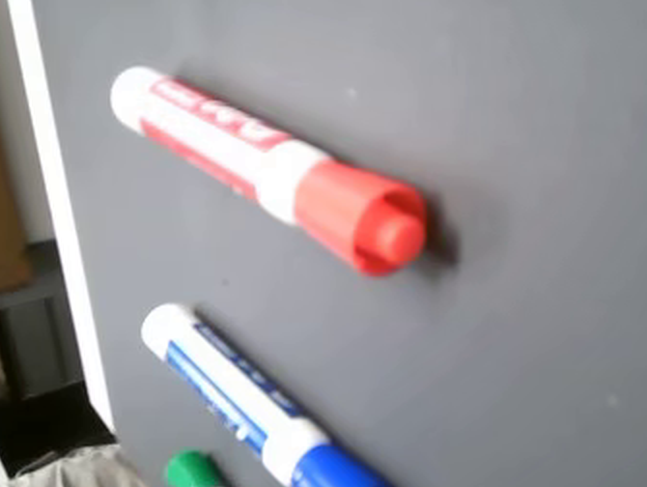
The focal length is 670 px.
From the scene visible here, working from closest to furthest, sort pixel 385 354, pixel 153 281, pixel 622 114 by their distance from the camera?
pixel 622 114 → pixel 385 354 → pixel 153 281

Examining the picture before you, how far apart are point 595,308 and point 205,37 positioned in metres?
0.119

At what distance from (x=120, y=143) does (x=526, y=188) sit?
7.31 inches

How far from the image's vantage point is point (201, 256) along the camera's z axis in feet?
0.699

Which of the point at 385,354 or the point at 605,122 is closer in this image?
the point at 605,122

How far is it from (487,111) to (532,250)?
0.022 metres

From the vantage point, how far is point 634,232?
0.083 meters

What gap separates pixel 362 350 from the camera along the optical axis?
14.7cm

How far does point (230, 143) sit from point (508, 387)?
0.255 feet

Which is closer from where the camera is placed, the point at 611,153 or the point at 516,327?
the point at 611,153

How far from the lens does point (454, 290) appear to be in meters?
0.115

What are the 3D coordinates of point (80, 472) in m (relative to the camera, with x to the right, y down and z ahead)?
(-0.271, 0.256, 0.758)

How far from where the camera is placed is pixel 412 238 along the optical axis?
0.111m

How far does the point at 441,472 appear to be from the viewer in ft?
0.434

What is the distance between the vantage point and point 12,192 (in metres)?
0.634

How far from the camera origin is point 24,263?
654mm

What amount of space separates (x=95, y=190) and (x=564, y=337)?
0.790ft

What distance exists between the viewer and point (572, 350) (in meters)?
0.095

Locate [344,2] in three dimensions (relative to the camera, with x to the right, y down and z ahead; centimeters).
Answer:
(0.4, -4.2, 12.1)

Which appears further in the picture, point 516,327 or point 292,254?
point 292,254

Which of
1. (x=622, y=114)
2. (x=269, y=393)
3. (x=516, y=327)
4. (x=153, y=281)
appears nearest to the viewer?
(x=622, y=114)

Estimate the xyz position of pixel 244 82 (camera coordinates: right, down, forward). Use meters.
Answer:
(-0.018, -0.037, 0.160)

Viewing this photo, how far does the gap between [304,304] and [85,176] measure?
172 mm
